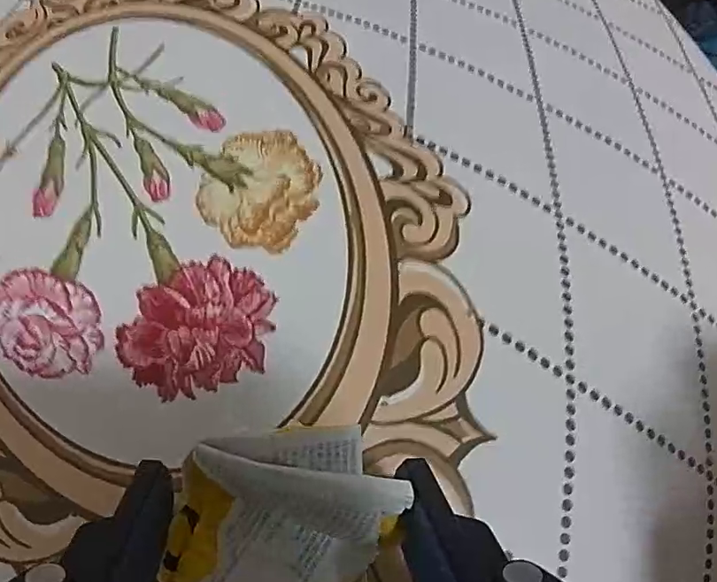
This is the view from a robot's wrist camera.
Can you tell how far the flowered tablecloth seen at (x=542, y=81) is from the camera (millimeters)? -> 230 mm
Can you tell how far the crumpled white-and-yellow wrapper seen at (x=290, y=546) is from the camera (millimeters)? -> 100 mm
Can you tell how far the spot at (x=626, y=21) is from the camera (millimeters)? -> 277 mm
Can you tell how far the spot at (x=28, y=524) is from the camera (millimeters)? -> 121 mm
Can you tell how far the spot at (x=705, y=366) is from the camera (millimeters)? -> 167 mm
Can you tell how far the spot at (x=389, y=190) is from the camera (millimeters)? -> 188 mm
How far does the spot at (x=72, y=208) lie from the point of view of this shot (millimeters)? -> 174 mm
